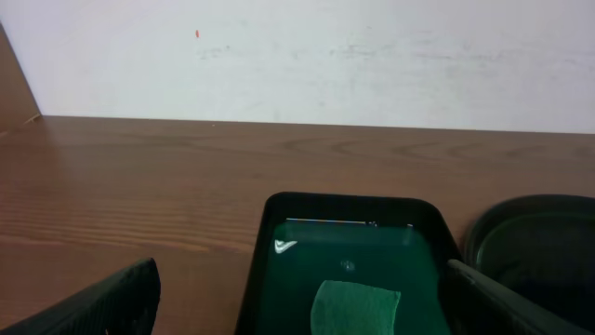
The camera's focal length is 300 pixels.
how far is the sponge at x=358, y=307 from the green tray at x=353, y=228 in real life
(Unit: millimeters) About 120 mm.
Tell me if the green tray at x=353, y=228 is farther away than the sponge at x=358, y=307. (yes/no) Yes
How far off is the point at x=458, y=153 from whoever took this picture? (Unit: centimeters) Somewhere near 51.4 cm.
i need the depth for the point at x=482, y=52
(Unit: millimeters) It's about 542 mm away.
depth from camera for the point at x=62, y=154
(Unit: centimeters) 48.8 cm from the camera.
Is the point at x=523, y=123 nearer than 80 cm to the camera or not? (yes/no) Yes
